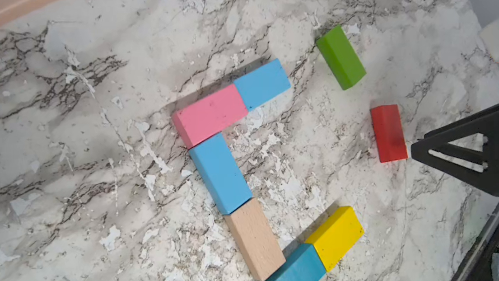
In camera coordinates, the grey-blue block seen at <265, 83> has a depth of 11.0 inches.
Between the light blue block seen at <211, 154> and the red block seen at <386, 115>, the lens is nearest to the light blue block.
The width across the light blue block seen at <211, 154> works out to 1.2 inches.
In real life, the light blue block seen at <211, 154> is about 2.3 inches long.
